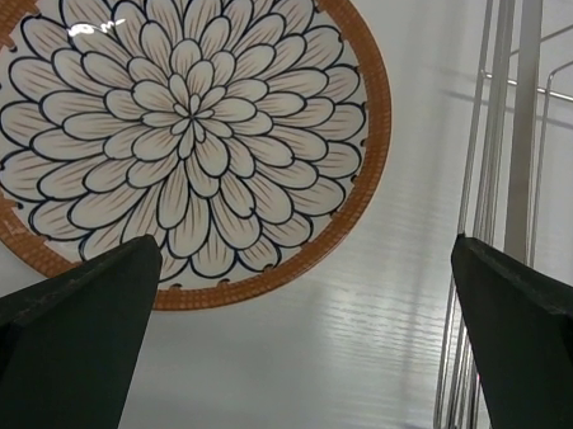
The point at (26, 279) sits 25.0cm from the camera.
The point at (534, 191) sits 28.5cm from the camera.
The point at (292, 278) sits 22.7cm from the camera.
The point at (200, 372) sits 24.9cm from the camera.
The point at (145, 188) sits 25.8cm from the camera.
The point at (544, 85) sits 30.2cm from the camera.
